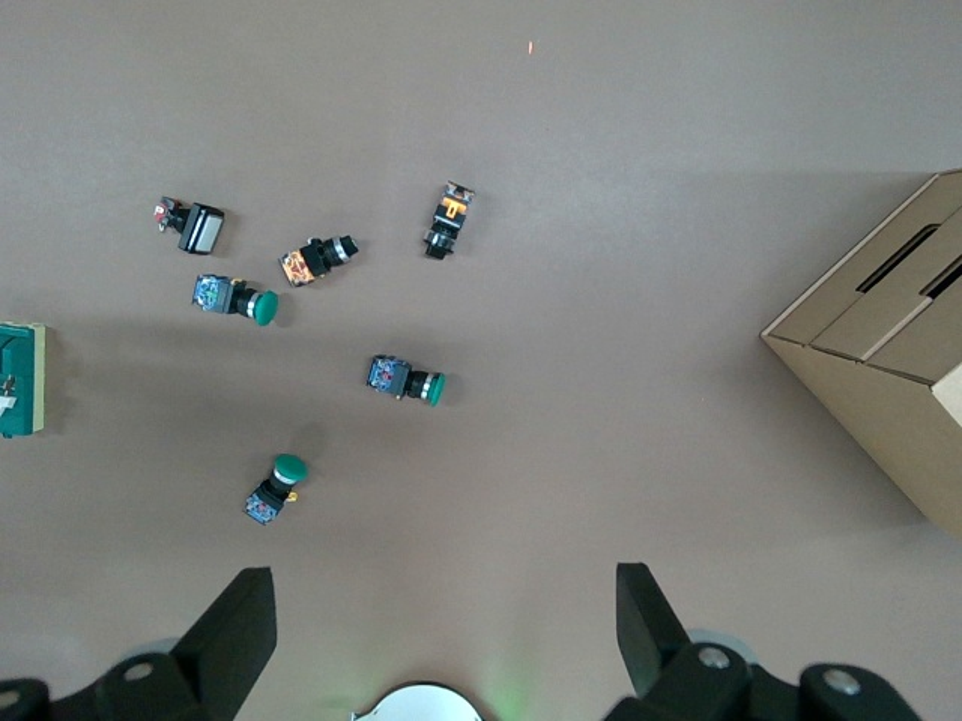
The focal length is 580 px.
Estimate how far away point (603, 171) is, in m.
0.60
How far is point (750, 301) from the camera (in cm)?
62.4
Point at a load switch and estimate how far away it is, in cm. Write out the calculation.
Position in the image: (20, 382)
Endpoints: (23, 325), (23, 436)
Size in pixels = 436 - 325 = 111 px
Real size ~ 12.1 cm
Depth = focal length * real size / size in pixels = 580 * 12.1 / 111 = 63.2 cm
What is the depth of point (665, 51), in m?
0.58
